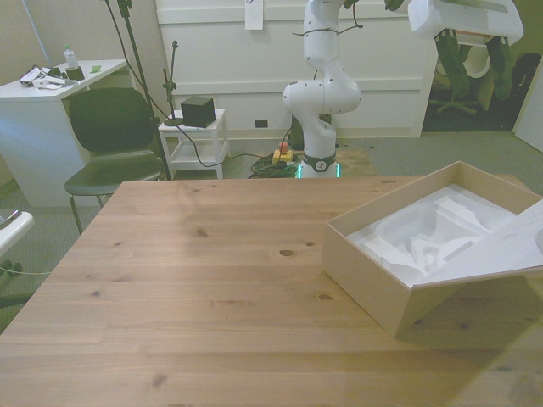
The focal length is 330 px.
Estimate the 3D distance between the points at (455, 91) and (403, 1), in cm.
23.4
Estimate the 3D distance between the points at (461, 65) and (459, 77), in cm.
1.7
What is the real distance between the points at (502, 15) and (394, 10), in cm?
18.8
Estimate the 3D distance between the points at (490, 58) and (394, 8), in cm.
20.5
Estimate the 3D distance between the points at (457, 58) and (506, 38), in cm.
12.3
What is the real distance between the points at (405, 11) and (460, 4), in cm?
15.1
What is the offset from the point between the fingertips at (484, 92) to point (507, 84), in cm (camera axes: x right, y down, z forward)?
3.9, -1.5, 0.6
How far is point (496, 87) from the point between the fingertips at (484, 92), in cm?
4.3
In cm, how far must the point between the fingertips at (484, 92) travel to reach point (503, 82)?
4.4
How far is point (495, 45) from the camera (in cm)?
53.0
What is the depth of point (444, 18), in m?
0.485
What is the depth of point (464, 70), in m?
0.488
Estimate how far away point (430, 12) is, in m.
0.478
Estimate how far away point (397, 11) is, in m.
0.641
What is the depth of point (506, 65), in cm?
51.9
